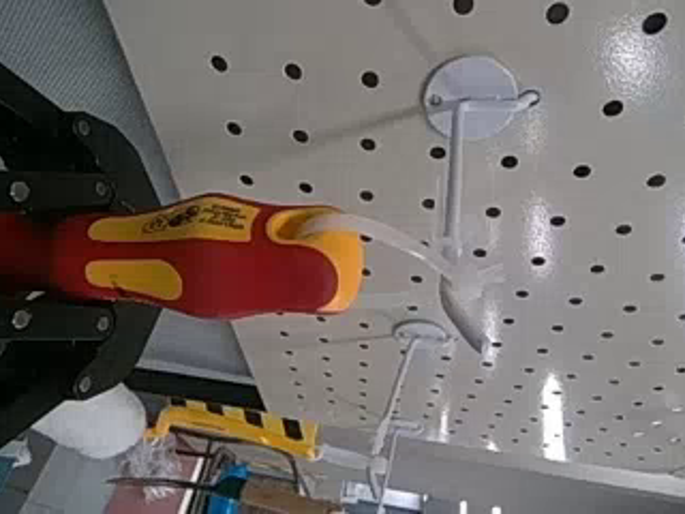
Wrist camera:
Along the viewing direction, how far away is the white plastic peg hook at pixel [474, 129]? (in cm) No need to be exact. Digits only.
17
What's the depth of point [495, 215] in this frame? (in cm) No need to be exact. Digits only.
21
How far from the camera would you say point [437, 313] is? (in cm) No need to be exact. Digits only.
28
